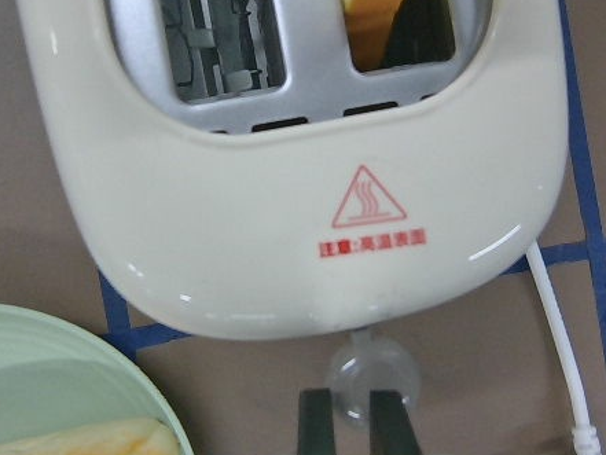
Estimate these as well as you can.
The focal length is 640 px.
the point at (488, 344) distance from lens: 32 cm
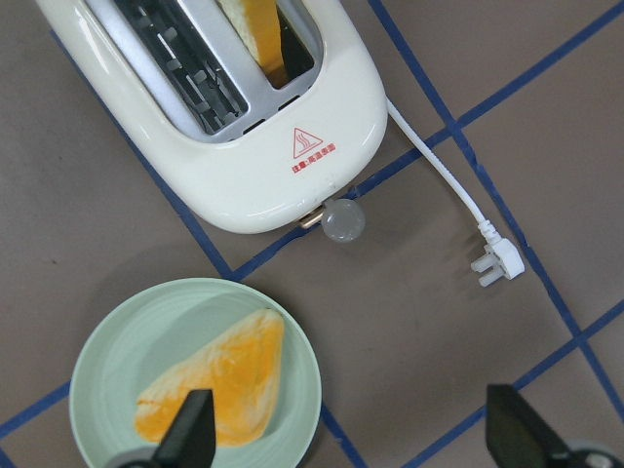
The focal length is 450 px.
the point at (585, 204) distance from lens: 42 cm
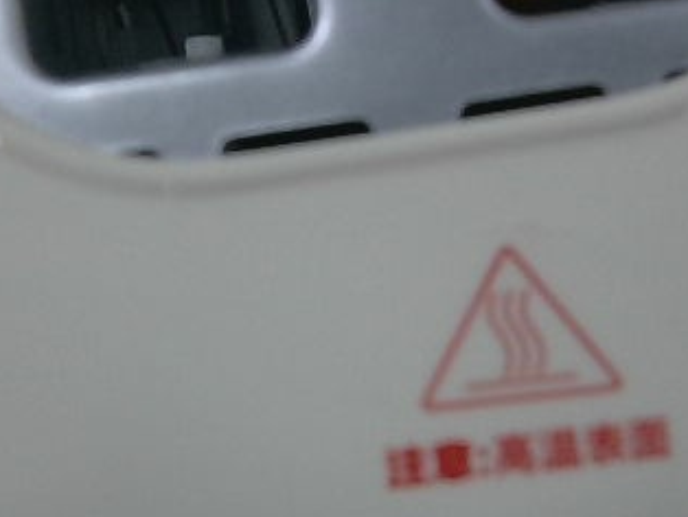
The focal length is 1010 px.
the point at (610, 233) distance from lens: 9 cm
